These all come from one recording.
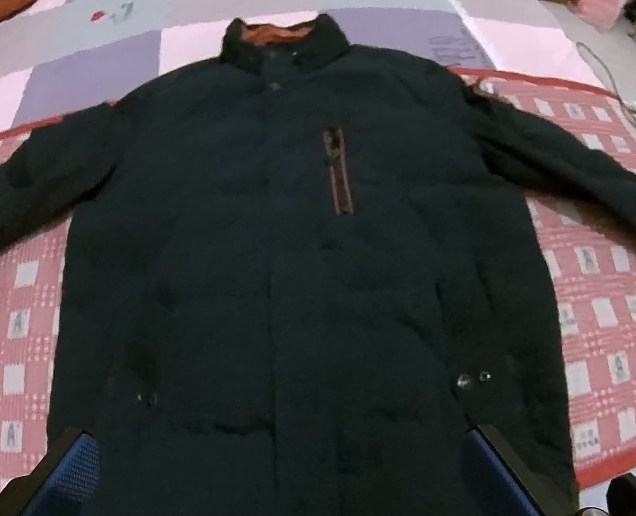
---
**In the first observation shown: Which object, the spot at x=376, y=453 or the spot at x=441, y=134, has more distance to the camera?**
spot at x=441, y=134

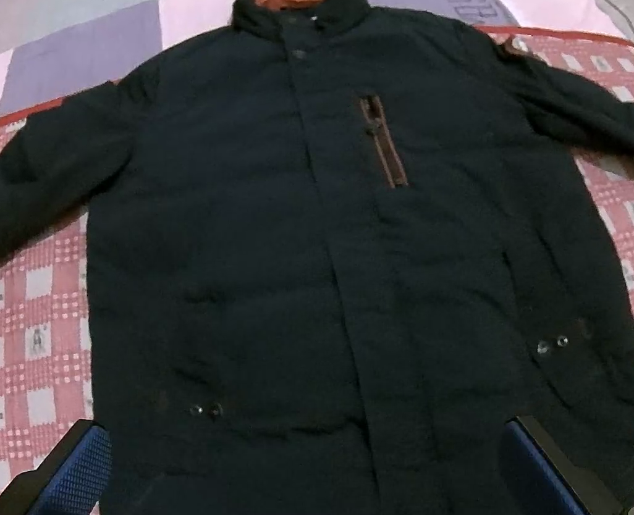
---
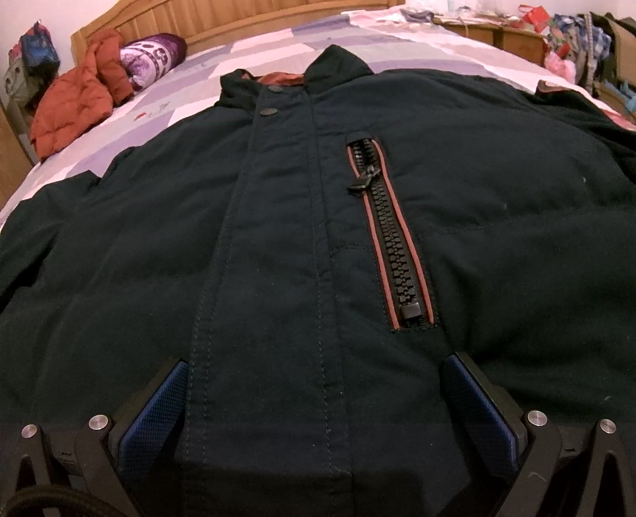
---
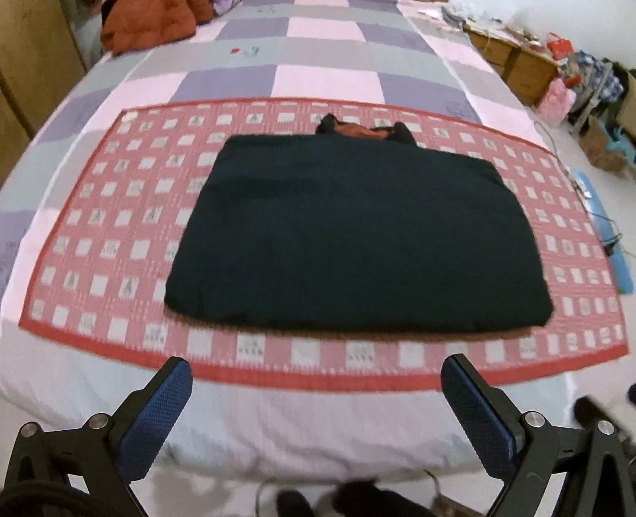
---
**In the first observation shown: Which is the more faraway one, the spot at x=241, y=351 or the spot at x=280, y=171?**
spot at x=280, y=171

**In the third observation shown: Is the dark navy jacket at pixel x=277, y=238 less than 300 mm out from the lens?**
yes

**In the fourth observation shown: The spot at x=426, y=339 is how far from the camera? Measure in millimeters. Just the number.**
323

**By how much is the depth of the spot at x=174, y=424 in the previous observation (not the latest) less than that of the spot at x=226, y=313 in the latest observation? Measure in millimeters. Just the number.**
240

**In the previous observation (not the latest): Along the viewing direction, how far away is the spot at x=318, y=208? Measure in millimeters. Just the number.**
150

